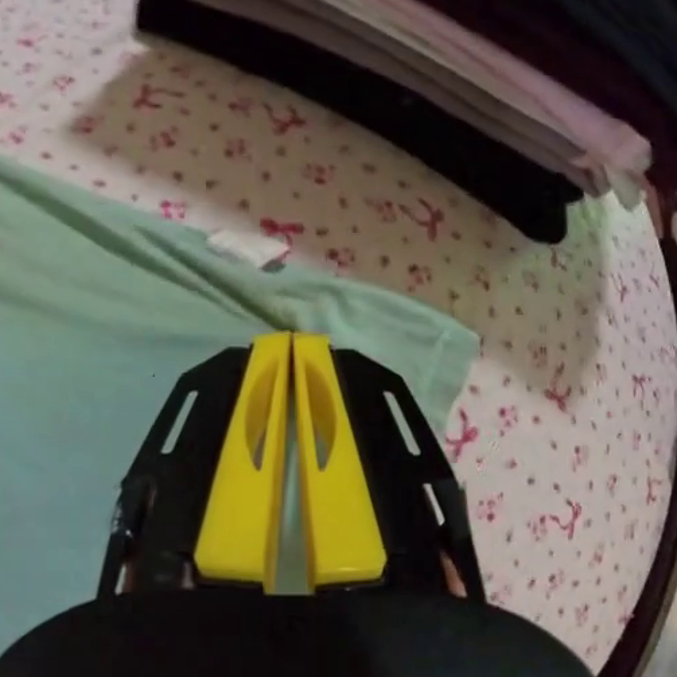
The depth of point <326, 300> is 20.3 centimetres.
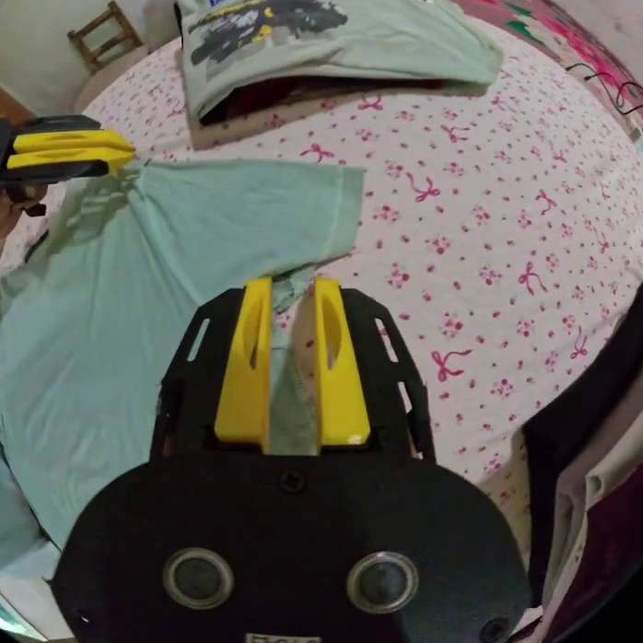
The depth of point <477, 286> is 21.3 centimetres.
